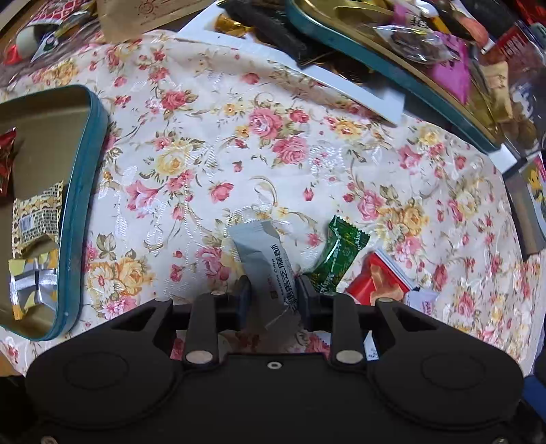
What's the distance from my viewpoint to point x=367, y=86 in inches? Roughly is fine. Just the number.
8
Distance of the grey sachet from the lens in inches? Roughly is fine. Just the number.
6
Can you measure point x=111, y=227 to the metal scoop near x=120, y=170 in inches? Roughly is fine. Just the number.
No metal scoop visible.
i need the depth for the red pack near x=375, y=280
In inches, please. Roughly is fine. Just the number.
7
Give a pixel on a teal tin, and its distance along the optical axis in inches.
x=80, y=212, 6 in
